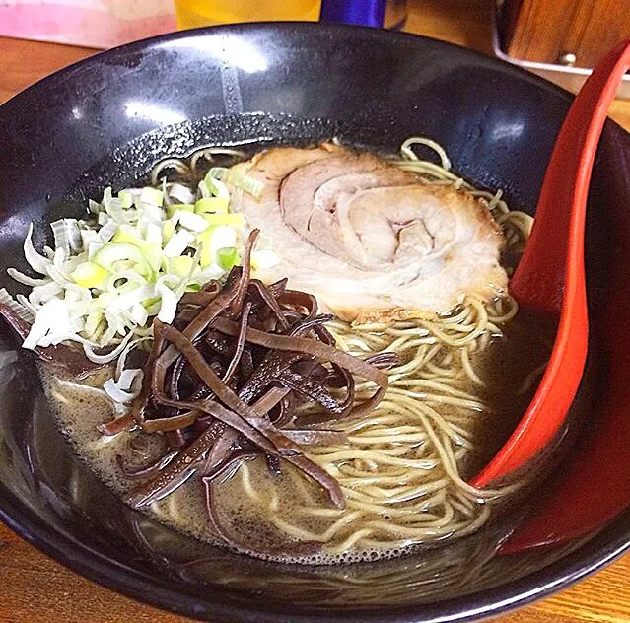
Along the camera's viewing axis, point (519, 278) is 339 mm out.
The camera sees the chashu pork slice at (371, 235) at a depth of 353 mm.
The depth of point (67, 100) is 337 mm.
